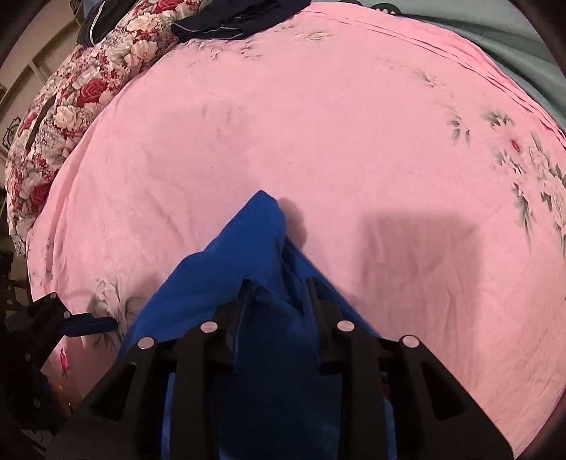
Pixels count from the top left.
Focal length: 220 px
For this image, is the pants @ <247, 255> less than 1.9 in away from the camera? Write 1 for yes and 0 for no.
0

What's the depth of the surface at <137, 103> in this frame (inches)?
9.9 in

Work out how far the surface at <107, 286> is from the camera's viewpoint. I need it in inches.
5.9 in

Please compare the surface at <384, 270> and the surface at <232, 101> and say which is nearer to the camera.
The surface at <384, 270>

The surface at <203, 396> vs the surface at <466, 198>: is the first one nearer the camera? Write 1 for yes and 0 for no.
1

